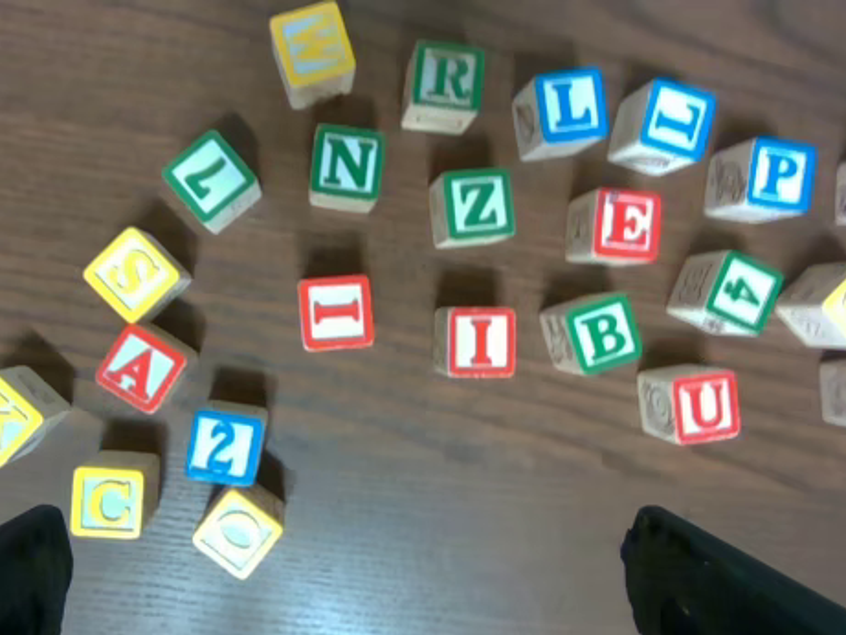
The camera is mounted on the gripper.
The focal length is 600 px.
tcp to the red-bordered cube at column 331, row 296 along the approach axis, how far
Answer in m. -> 0.17 metres
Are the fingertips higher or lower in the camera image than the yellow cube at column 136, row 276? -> lower
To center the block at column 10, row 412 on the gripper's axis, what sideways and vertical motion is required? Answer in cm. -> 14 centimetres to the left; 7 centimetres down
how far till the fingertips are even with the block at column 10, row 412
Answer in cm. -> 14 centimetres
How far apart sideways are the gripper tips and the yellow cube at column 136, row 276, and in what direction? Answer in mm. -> 86 millimetres to the left
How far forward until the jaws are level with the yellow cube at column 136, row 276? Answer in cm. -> 16 centimetres
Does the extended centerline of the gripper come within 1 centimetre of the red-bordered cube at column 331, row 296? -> no
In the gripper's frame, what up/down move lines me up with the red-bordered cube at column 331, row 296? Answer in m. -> 0.03 metres down
